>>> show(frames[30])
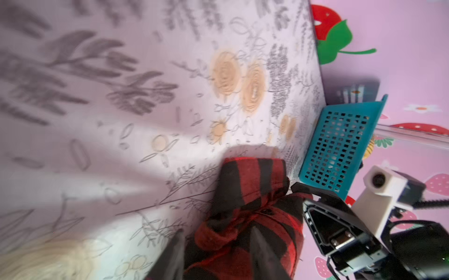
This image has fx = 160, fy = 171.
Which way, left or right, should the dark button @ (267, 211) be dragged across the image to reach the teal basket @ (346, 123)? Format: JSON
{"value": "right"}

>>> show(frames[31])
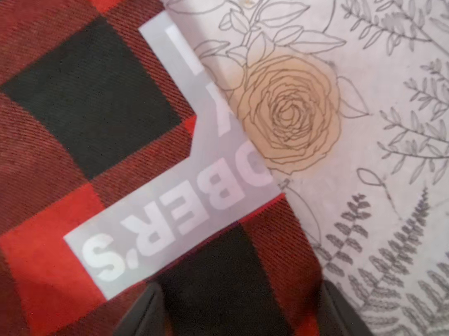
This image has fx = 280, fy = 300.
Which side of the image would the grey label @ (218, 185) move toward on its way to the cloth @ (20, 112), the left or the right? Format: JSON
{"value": "left"}

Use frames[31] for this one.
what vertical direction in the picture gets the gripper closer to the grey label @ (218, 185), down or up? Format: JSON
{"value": "up"}

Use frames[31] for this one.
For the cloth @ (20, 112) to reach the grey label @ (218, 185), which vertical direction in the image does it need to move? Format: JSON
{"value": "down"}

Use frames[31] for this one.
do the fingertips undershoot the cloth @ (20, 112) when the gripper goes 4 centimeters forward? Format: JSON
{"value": false}

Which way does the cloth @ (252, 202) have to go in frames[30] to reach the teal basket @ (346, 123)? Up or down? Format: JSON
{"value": "up"}

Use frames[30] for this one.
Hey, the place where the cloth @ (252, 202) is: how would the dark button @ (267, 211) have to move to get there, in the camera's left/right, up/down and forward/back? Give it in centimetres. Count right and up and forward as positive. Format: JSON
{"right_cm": -2.1, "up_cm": 1.5, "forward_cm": -1.5}

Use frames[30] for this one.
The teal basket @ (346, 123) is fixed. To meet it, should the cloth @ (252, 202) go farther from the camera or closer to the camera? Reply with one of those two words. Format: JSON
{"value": "farther"}

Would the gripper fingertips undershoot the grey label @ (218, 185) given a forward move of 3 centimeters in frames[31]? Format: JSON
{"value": false}

